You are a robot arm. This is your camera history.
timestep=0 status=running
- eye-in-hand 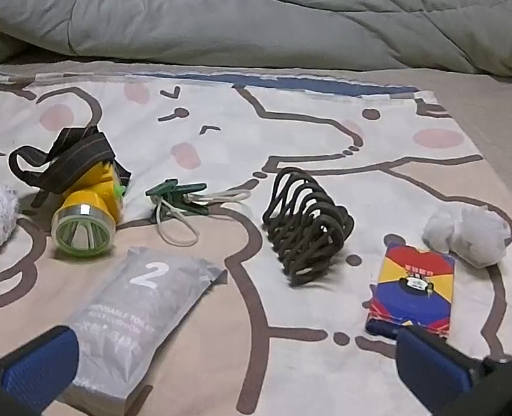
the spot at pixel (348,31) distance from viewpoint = 0.799 meters.
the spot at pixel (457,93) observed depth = 0.777 meters.
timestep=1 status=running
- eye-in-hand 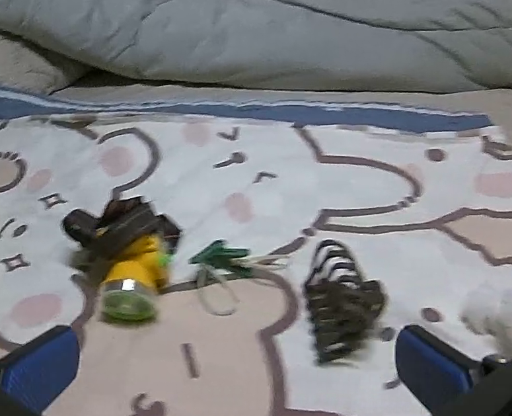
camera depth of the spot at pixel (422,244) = 0.481 meters.
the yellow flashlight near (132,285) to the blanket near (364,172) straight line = 0.307 meters.
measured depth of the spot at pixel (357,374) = 0.368 meters.
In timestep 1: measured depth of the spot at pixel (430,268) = 0.452 meters.
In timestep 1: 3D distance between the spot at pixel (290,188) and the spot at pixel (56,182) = 0.286 meters.
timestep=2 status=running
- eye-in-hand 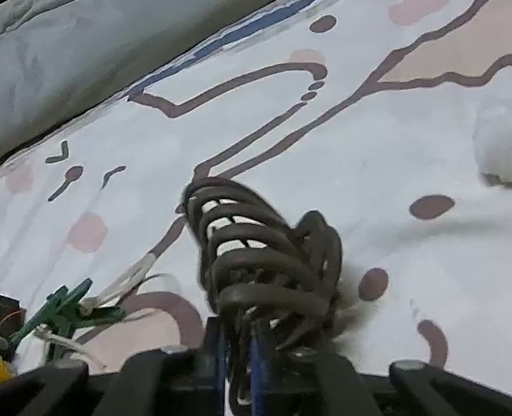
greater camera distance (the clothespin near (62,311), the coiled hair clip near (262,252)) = The clothespin.
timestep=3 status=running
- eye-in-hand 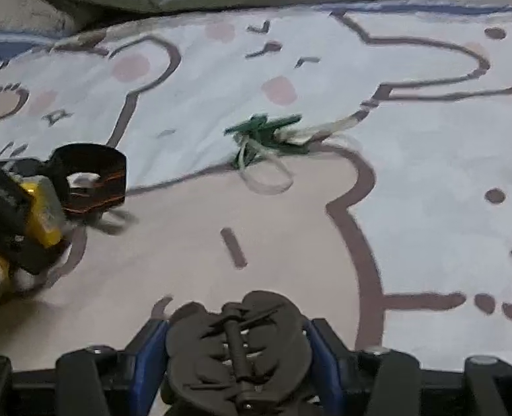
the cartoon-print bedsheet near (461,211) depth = 0.277 meters.
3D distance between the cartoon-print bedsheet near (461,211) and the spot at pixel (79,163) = 0.236 meters.
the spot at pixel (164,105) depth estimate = 0.434 meters.
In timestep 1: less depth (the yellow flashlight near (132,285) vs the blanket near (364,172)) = The yellow flashlight.
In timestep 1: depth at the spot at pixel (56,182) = 0.574 meters.
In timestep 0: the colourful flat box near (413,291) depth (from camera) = 0.356 meters.
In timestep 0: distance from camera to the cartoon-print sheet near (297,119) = 0.595 meters.
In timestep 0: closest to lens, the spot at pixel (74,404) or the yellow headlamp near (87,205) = The spot at pixel (74,404).
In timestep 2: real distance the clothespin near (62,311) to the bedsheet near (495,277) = 0.218 meters.
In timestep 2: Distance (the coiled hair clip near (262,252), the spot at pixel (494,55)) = 0.216 meters.
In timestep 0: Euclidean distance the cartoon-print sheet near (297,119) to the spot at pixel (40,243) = 0.341 meters.
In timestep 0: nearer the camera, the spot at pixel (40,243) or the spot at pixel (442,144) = The spot at pixel (40,243).
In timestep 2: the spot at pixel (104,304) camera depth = 0.265 meters.
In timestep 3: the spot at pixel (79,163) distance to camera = 0.296 meters.
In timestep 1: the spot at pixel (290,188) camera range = 0.551 meters.
